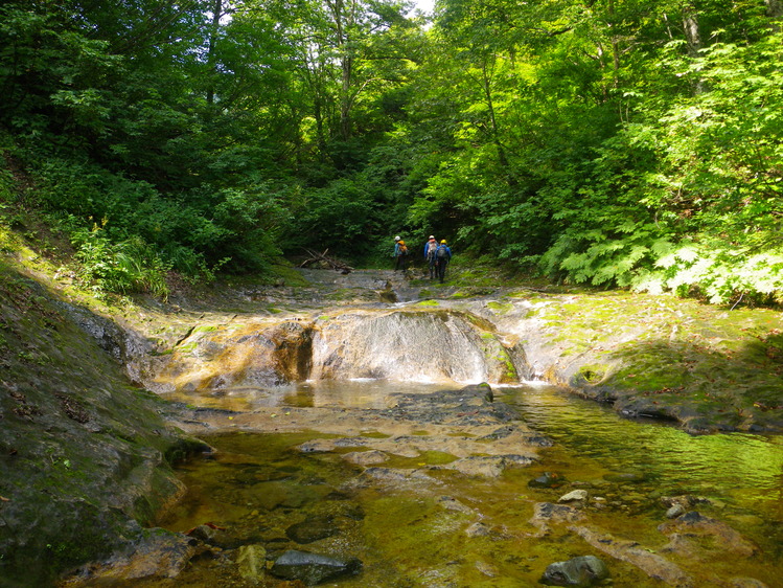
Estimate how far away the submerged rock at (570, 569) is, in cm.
246.3
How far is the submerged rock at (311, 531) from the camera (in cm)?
302.0
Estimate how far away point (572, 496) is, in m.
3.479
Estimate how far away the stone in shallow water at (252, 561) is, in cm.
256.4
